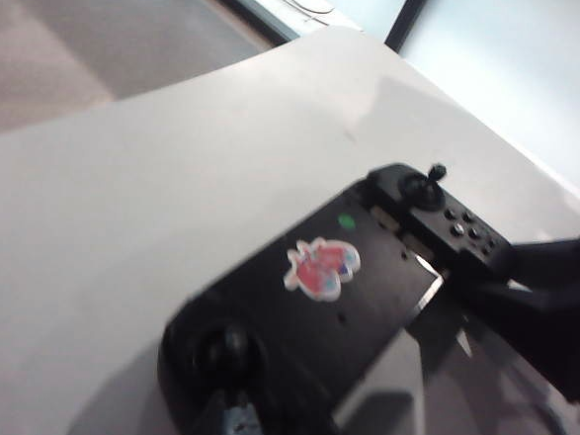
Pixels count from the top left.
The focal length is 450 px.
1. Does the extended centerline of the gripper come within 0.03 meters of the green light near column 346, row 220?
no
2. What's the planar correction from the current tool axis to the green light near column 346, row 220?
The alignment correction needed for the green light near column 346, row 220 in the gripper frame is 5.1 centimeters to the right and 4.5 centimeters down.
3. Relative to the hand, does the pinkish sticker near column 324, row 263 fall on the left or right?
The answer is right.
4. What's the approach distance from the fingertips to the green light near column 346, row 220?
About 17.1 centimeters, forward only.
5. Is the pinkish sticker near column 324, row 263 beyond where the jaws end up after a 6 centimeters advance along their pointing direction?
yes
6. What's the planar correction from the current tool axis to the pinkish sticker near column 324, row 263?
It's 3.6 centimeters to the right and 5.3 centimeters down in the gripper's frame.
